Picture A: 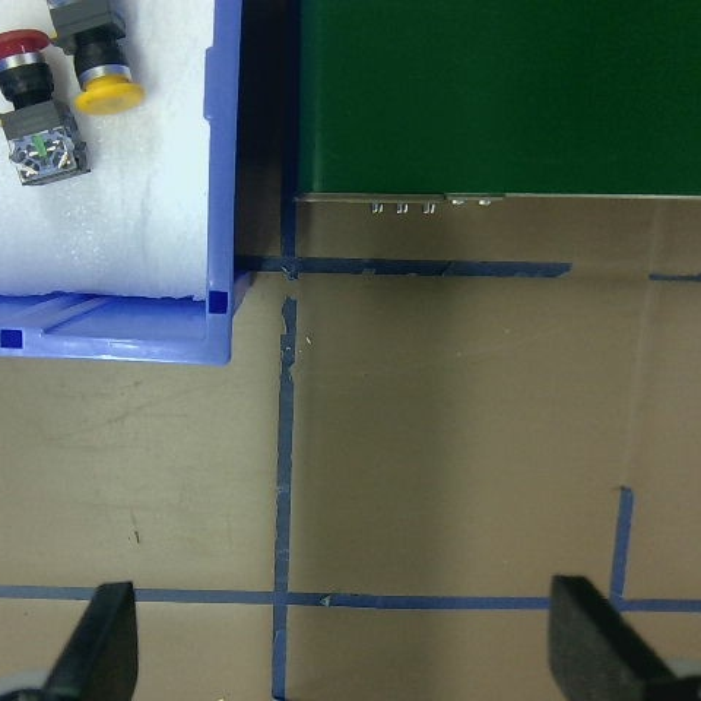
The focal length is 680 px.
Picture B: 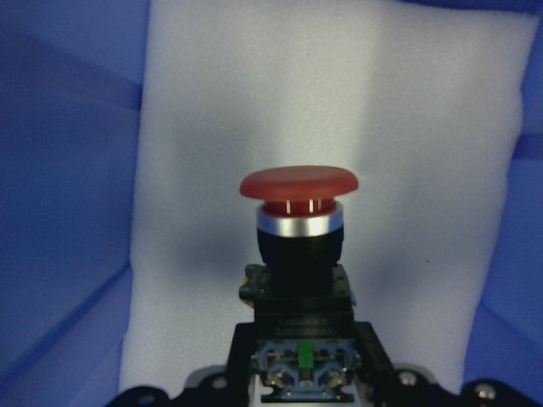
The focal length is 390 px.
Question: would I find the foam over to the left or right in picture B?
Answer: right

